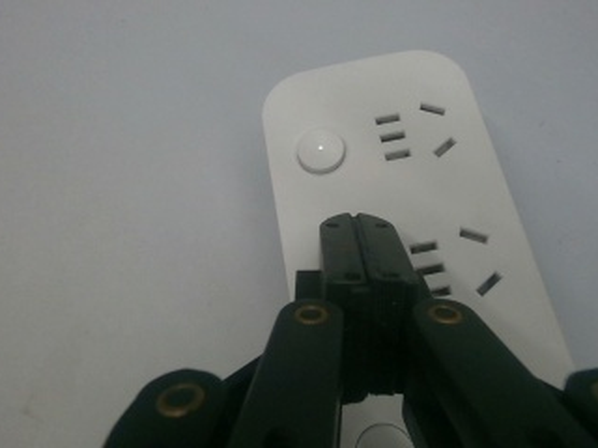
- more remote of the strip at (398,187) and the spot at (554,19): The spot at (554,19).
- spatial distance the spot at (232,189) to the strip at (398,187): 67 millimeters.
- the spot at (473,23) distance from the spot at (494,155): 87 millimeters.
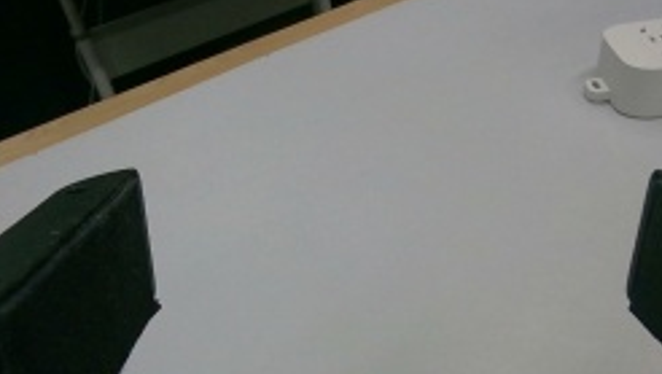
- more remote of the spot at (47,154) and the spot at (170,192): The spot at (47,154).
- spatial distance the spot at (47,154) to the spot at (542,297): 356 millimeters.
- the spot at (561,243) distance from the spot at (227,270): 155 millimeters.
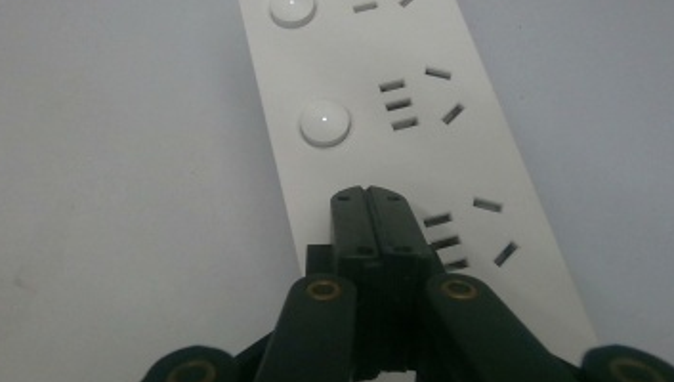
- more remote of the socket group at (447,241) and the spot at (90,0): The spot at (90,0).
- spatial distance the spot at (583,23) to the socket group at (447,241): 119 millimeters.
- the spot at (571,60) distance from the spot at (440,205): 98 millimeters.
